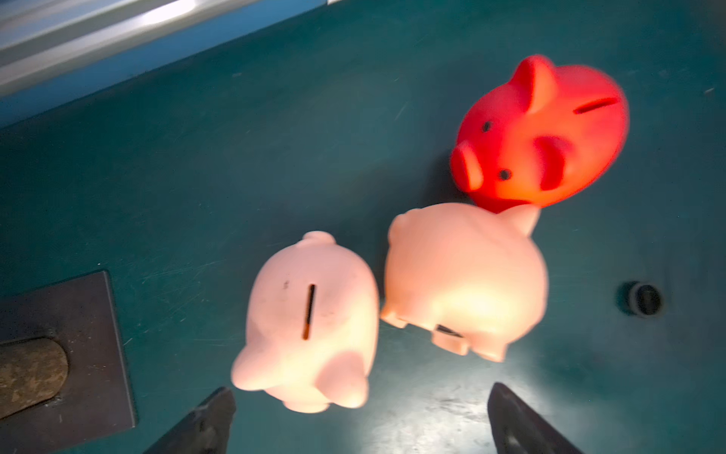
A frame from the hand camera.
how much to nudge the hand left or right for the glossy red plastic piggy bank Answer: Right: 12.3 centimetres
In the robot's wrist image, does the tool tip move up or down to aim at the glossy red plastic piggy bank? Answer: Up
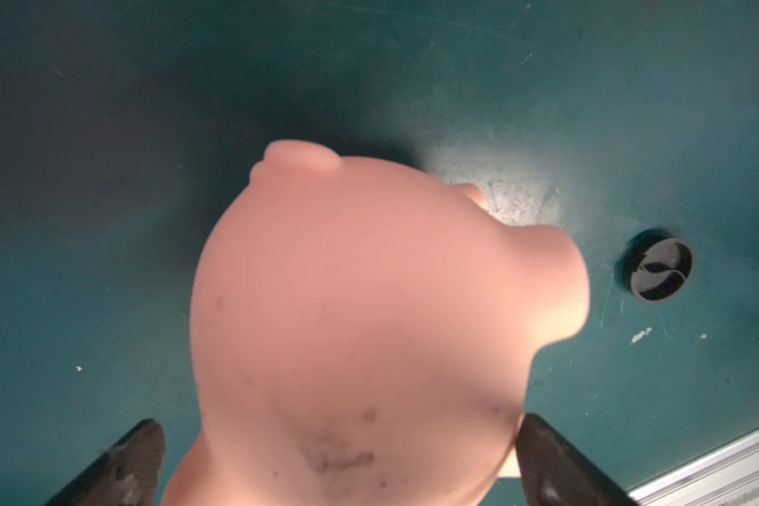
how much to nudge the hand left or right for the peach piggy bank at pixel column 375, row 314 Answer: Right: 0.9 centimetres
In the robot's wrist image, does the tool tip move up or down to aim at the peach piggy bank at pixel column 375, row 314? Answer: Up
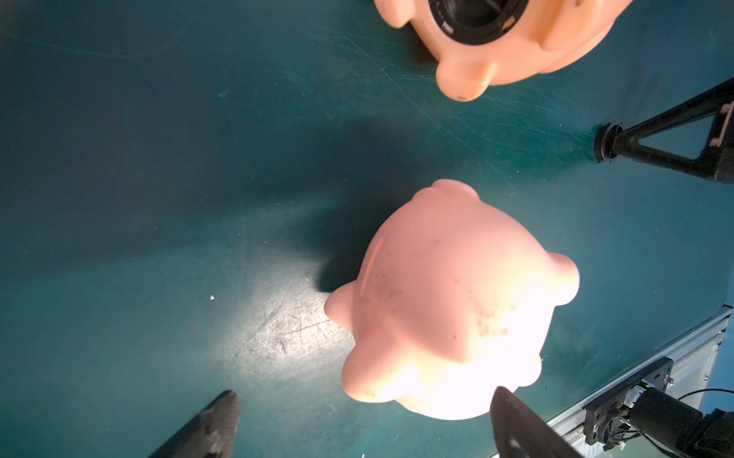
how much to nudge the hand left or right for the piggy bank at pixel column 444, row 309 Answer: Right: 3.2 centimetres
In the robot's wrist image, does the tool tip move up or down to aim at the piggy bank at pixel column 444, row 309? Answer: Up
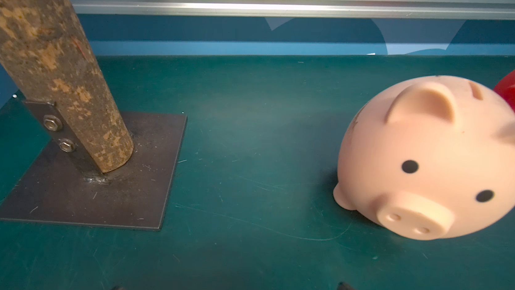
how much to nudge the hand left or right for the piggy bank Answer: Right: 11.2 centimetres
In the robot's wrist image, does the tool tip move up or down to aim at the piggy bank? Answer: Up
